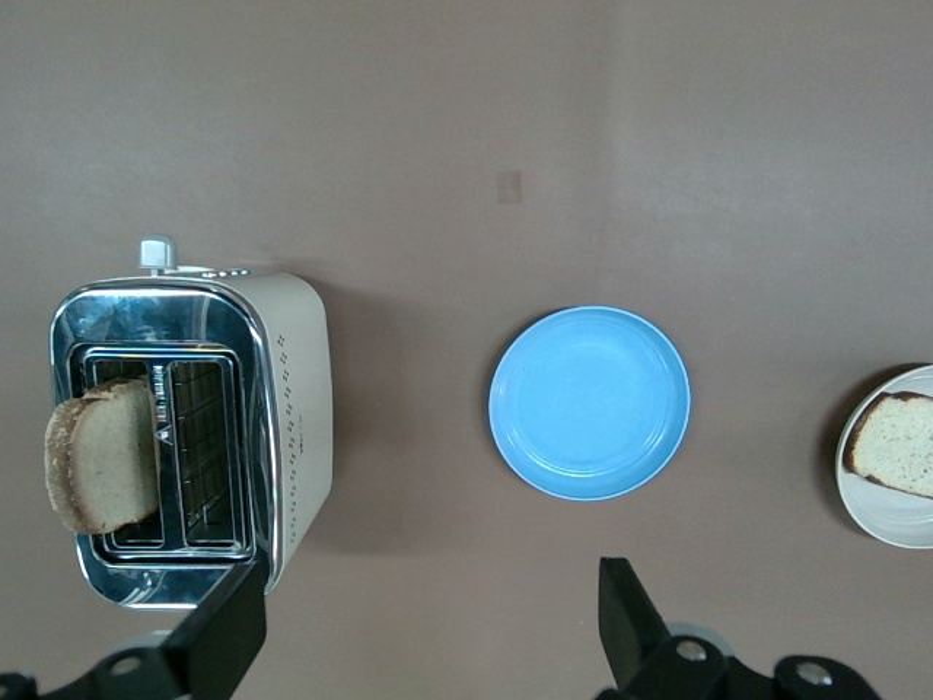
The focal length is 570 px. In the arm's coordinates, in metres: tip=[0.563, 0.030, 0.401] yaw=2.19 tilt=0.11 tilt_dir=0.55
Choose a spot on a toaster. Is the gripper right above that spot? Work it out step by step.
Toaster: at (228, 343)
Where the gripper would land: (464, 337)
Offset right in the image ≈ -0.156 m
Offset up in the image ≈ 0.029 m
Image right, in the arm's axes = (cos(yaw), sin(yaw)) = (cos(2.19), sin(2.19)) = (-0.580, 0.814)
Image up, in the arm's axes = (-sin(yaw), cos(yaw)) = (-0.814, -0.580)
Move = offset right × image right + offset up × image up = -0.156 × (-0.580, 0.814) + 0.029 × (-0.814, -0.580) = (0.067, -0.144) m
New position = tip + move = (0.563, 0.030) + (0.067, -0.144) = (0.630, -0.114) m
Length of the move = √(0.067² + (-0.144)²) = 0.159 m
Lined up (within 0.02 m)? 0.159 ≥ 0.02, so no
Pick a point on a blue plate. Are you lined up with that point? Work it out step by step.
Blue plate: at (591, 387)
Where the gripper would land: (464, 337)
Offset right in the image ≈ 0.127 m
Offset up in the image ≈ -0.053 m
Image right, in the arm's axes = (cos(yaw), sin(yaw)) = (cos(2.19), sin(2.19)) = (-0.580, 0.814)
Image up, in the arm's axes = (-sin(yaw), cos(yaw)) = (-0.814, -0.580)
Move = offset right × image right + offset up × image up = 0.127 × (-0.580, 0.814) + (-0.053) × (-0.814, -0.580) = (-0.031, 0.134) m
New position = tip + move = (0.563, 0.030) + (-0.031, 0.134) = (0.532, 0.164) m
Length of the move = √((-0.031)² + 0.134²) = 0.138 m
Lined up (within 0.02 m)? 0.138 ≥ 0.02, so no
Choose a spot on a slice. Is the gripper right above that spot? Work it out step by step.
Slice: at (102, 480)
Where the gripper would land: (464, 337)
Offset right in the image ≈ -0.239 m
Offset up in the image ≈ -0.058 m
Image right, in the arm's axes = (cos(yaw), sin(yaw)) = (cos(2.19), sin(2.19)) = (-0.580, 0.814)
Image up, in the arm's axes = (-sin(yaw), cos(yaw)) = (-0.814, -0.580)
Move = offset right × image right + offset up × image up = -0.239 × (-0.580, 0.814) + (-0.058) × (-0.814, -0.580) = (0.186, -0.161) m
New position = tip + move = (0.563, 0.030) + (0.186, -0.161) = (0.749, -0.131) m
Length of the move = √(0.186² + (-0.161)²) = 0.246 m
Lined up (within 0.02 m)? 0.246 ≥ 0.02, so no
